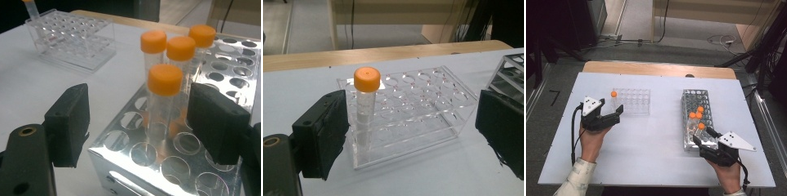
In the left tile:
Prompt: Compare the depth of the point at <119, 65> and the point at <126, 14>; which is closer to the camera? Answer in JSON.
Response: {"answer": "point at <119, 65>"}

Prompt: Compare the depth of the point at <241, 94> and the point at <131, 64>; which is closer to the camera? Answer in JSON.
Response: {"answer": "point at <241, 94>"}

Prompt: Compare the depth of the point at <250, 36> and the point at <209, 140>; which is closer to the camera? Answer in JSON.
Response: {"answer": "point at <209, 140>"}

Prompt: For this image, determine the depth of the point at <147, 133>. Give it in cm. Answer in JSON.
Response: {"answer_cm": 14.1}

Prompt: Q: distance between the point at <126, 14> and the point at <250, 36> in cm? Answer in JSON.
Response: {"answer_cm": 131.8}

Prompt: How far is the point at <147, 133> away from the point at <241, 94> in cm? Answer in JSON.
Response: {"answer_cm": 10.2}

